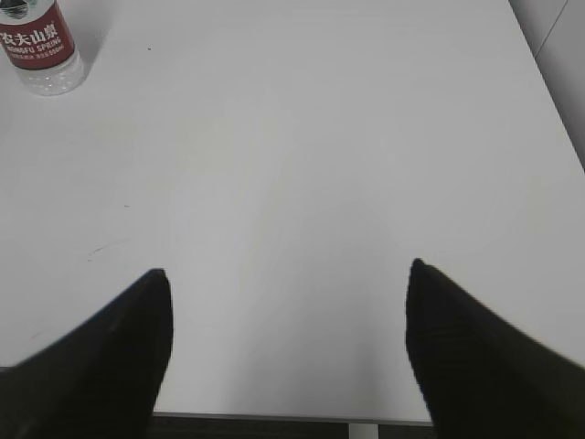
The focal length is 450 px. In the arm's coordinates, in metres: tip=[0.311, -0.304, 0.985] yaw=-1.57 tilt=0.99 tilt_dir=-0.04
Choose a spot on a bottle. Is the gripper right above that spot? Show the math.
Bottle: pixel (38, 50)
Spot straight below the gripper: (266, 409)
Gap right in the picture ≈ -0.207 m
Gap up in the picture ≈ 0.288 m
Picture right, in the arm's axes = (cos(yaw), sin(yaw)) = (cos(-1.57), sin(-1.57)) = (0.001, -1.000)
Picture up, in the arm's axes = (-sin(yaw), cos(yaw)) = (1.000, 0.001)
Move = gap right * picture right + gap up * picture up = -0.207 * (0.001, -1.000) + 0.288 * (1.000, 0.001) = (0.288, 0.207) m
Target = tip + move = (0.311, -0.304) + (0.288, 0.207) = (0.599, -0.097) m
Length of the move = sqrt(0.288^2 + 0.207^2) = 0.355 m
Lined up (within 0.02 m)? 0.355 >= 0.02, so no
